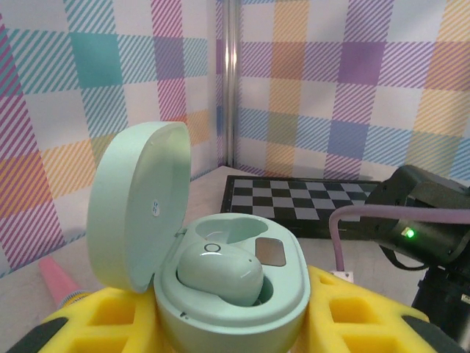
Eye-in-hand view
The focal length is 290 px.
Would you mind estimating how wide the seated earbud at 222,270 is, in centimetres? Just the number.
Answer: 1.2
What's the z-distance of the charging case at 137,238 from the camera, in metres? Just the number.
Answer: 0.066
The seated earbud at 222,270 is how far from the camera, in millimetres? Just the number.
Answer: 65
